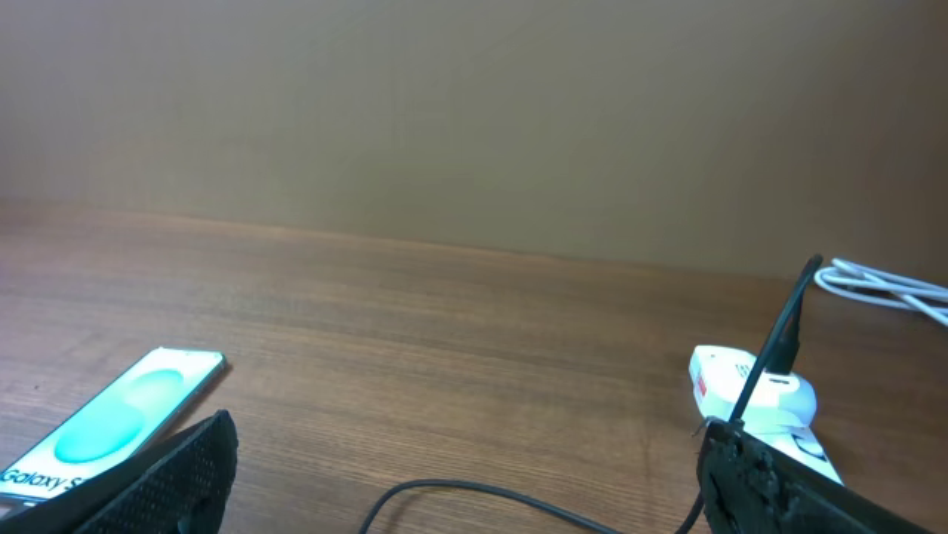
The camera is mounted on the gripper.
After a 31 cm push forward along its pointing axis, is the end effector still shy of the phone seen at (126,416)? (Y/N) N
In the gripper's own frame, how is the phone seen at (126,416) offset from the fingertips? Left: 24.3 cm, down: 16.4 cm, forward: 18.8 cm
